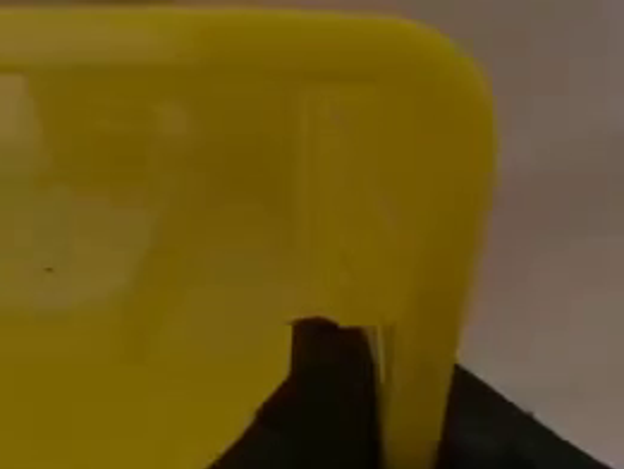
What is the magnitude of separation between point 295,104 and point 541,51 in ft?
0.133

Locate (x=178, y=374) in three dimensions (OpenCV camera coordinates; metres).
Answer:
(-0.026, 0.028, 0.153)

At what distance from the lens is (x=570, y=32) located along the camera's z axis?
12.1 cm

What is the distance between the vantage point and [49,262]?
143mm

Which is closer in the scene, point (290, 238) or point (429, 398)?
point (429, 398)

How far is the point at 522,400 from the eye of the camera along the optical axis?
0.522ft

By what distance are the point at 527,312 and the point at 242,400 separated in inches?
2.29

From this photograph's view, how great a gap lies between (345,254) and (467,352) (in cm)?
3.4

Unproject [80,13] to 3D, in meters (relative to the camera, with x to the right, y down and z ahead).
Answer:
(-0.036, -0.034, 0.119)

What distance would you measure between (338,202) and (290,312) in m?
0.025

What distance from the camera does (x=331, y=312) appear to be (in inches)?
5.73

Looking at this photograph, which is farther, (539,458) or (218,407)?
(218,407)

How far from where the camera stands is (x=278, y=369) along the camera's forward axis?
0.152 m

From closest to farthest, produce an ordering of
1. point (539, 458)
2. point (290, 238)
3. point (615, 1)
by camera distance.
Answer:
point (539, 458)
point (615, 1)
point (290, 238)

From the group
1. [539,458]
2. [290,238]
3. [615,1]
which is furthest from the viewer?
[290,238]

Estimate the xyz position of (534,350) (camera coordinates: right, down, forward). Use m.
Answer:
(0.044, 0.023, 0.153)

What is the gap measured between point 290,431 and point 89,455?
0.338 ft

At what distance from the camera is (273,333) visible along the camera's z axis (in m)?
0.149

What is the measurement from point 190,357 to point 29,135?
5.1cm

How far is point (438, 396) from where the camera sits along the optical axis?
8.1 centimetres

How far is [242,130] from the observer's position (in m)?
0.132

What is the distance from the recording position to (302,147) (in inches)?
5.25

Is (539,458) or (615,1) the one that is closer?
(539,458)
